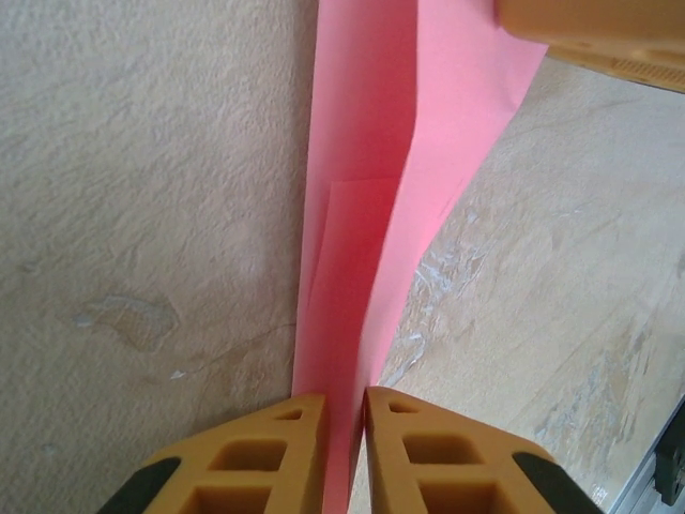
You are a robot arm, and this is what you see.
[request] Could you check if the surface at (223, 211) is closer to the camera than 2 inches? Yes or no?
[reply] no
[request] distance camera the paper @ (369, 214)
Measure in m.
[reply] ~0.084 metres
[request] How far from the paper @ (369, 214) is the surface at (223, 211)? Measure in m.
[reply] ~0.029 metres
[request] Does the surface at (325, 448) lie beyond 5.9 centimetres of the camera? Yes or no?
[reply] yes
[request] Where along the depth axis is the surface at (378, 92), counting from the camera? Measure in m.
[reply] ~0.080 metres
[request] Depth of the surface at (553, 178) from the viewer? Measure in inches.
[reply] ~5.1 inches
